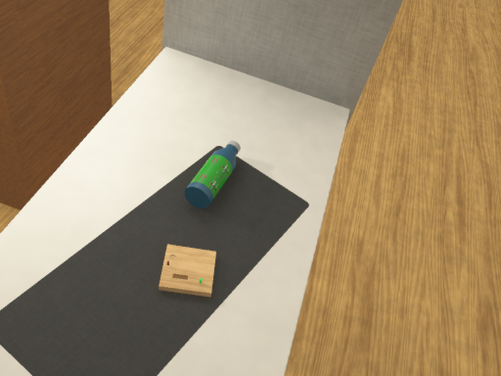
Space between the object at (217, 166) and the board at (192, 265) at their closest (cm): 10 cm
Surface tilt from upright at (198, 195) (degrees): 1°
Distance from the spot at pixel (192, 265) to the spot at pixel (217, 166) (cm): 21 cm
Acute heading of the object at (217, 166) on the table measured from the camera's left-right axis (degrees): 67°
